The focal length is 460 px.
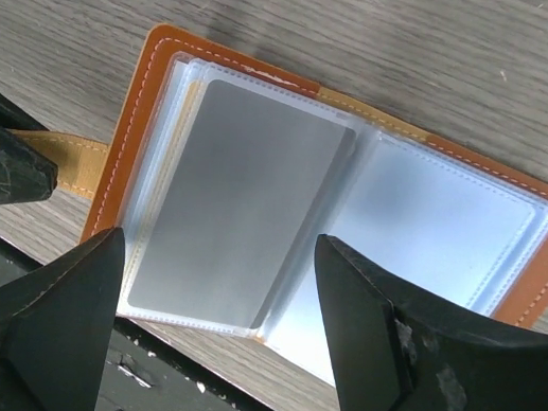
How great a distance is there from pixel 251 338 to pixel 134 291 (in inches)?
2.09

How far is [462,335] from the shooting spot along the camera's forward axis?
71mm

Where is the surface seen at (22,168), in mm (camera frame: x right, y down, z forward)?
(-72, -10, 124)

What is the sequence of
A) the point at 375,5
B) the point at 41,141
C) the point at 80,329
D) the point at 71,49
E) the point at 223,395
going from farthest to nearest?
the point at 223,395
the point at 71,49
the point at 375,5
the point at 41,141
the point at 80,329

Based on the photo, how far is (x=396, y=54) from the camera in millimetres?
156

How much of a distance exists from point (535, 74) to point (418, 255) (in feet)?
0.219

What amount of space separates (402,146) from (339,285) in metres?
0.056

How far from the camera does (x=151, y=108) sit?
13.5cm

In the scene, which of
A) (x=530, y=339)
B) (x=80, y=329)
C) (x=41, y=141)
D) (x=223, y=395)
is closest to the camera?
(x=530, y=339)

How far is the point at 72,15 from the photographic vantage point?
17.9cm

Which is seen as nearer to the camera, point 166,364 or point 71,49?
point 71,49

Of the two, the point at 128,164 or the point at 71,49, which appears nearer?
the point at 128,164

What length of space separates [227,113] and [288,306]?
78 millimetres

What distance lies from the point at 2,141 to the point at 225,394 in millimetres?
146

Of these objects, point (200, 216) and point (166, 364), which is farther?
point (166, 364)

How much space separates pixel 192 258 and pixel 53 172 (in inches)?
2.11

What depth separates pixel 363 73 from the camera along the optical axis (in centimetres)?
16.0

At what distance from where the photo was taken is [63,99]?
18.9cm

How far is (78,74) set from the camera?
185 millimetres

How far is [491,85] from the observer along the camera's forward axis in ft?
0.499

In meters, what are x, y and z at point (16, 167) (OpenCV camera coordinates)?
(-0.074, -0.011, 0.123)

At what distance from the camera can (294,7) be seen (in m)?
0.159

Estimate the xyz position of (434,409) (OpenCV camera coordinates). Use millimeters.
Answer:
(23, 29, 69)
